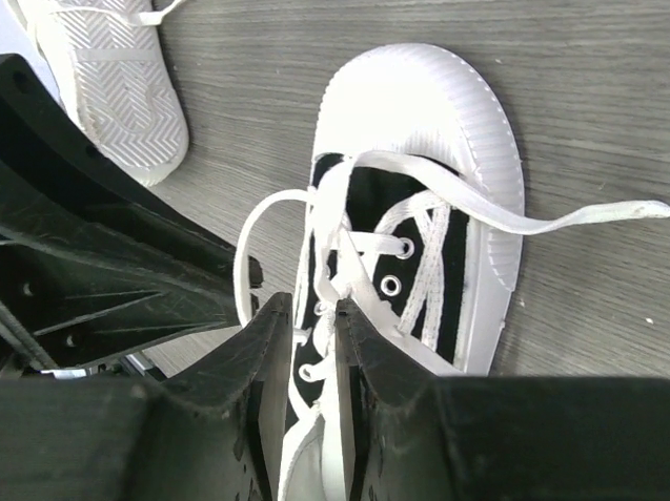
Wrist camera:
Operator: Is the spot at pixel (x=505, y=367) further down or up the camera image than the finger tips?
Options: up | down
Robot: down
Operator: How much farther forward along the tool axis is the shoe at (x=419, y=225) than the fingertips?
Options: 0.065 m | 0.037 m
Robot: 0.037 m
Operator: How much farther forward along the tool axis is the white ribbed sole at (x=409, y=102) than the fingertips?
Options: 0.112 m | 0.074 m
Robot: 0.074 m
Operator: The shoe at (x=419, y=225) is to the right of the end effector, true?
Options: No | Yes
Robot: Yes
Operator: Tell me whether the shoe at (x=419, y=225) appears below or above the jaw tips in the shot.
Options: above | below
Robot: above
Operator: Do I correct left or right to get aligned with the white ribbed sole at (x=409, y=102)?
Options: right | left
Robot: right
